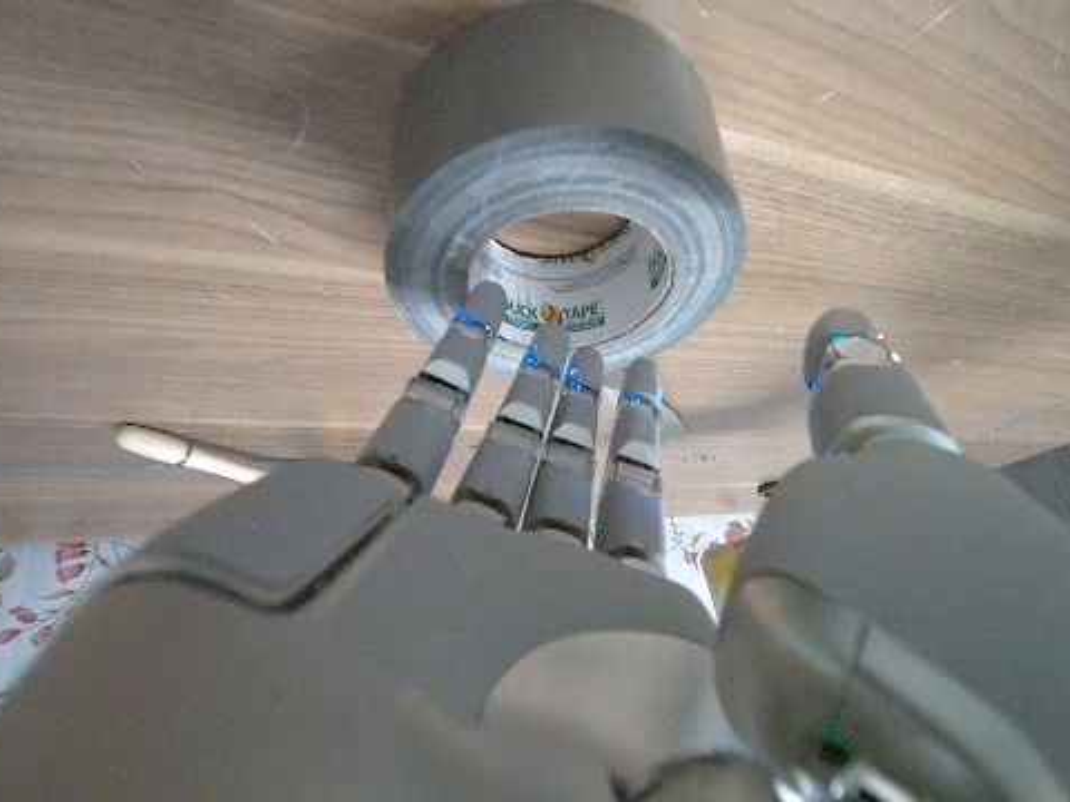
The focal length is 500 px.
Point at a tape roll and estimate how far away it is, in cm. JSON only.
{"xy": [556, 112], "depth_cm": 12.9}
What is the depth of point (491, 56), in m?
0.141
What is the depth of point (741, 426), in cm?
49.0
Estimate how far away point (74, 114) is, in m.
0.161
